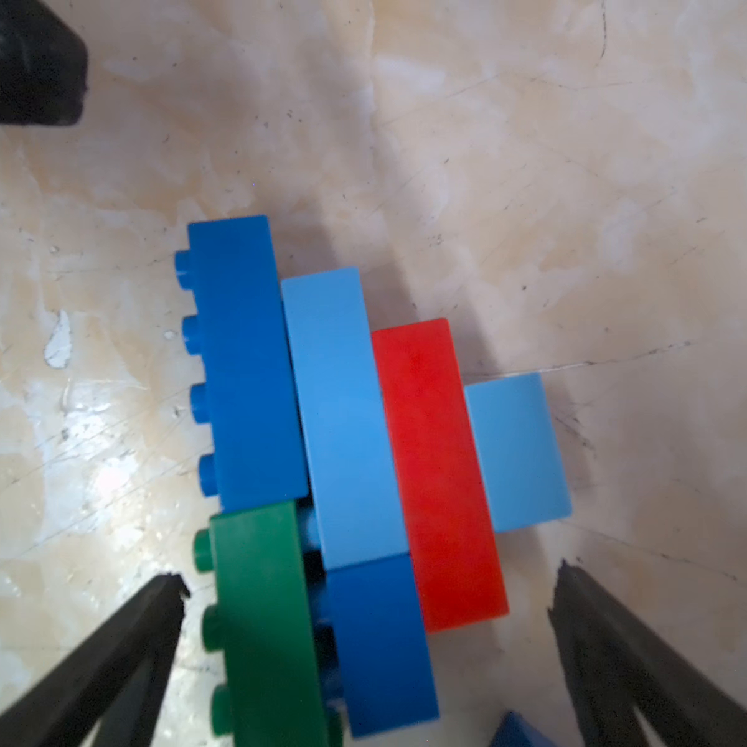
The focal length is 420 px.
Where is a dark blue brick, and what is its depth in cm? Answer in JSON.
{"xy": [239, 361], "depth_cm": 10.0}
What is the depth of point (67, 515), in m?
0.12
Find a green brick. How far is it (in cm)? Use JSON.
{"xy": [266, 615], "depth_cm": 9.1}
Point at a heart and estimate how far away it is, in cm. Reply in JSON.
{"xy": [344, 421], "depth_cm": 9.9}
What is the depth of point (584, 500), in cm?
12.8
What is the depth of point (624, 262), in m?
0.14
